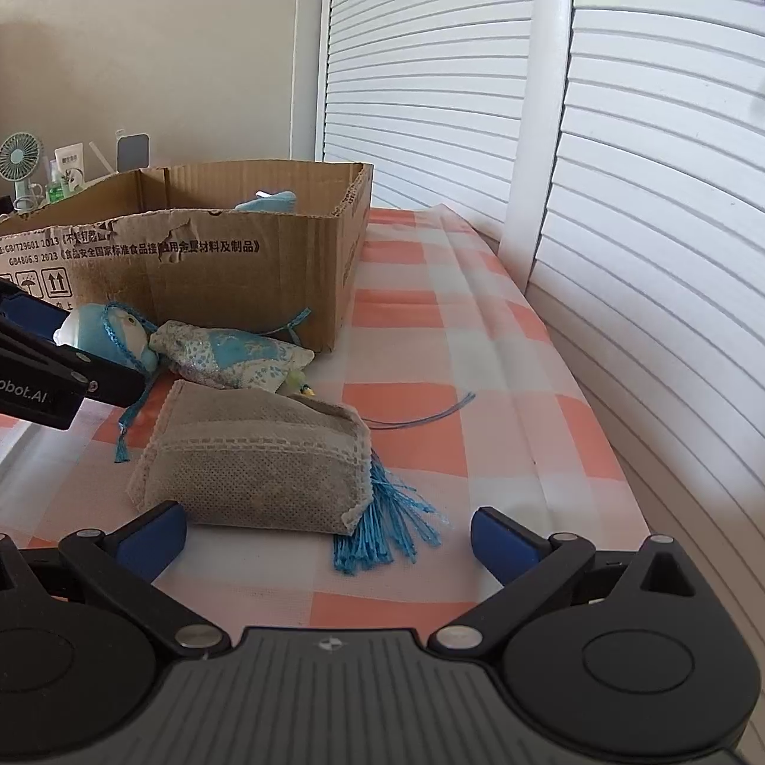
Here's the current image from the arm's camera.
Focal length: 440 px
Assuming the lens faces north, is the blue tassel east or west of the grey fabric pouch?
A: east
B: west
A: east
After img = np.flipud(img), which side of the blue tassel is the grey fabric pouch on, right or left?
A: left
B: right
A: left
